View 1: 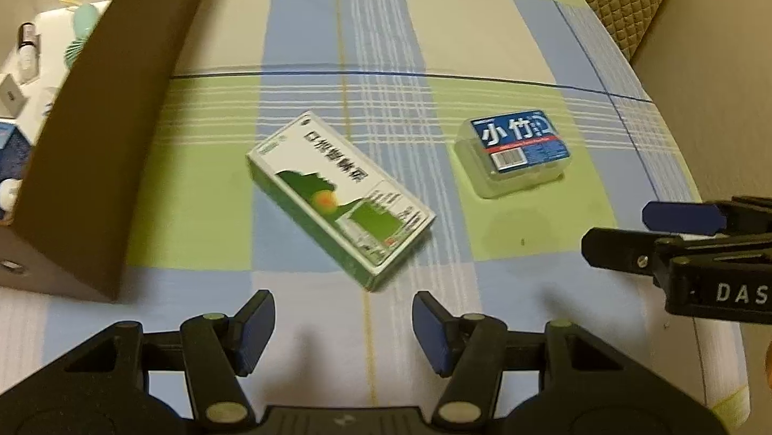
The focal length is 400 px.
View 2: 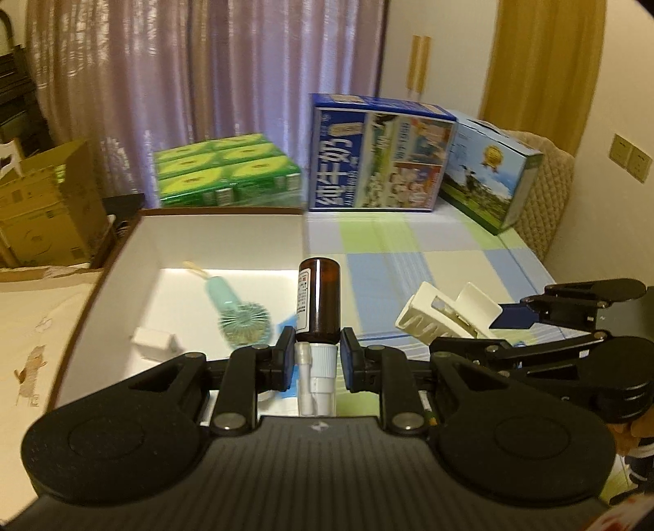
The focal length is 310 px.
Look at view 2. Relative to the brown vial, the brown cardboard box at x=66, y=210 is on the left in the image.
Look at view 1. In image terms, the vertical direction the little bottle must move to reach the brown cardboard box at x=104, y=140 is down.
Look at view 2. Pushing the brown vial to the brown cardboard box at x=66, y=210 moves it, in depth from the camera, farther
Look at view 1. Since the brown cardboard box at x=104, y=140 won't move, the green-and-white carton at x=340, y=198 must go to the left in the image to meet it.
